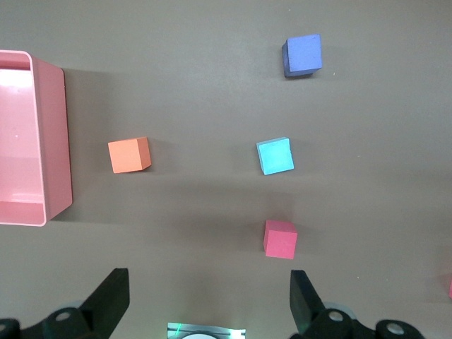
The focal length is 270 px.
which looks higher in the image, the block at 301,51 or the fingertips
the block at 301,51
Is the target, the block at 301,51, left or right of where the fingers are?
right
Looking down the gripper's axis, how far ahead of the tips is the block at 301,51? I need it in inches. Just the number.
13.5
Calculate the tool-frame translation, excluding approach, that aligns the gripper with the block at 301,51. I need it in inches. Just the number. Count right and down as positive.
(5.5, -9.8)
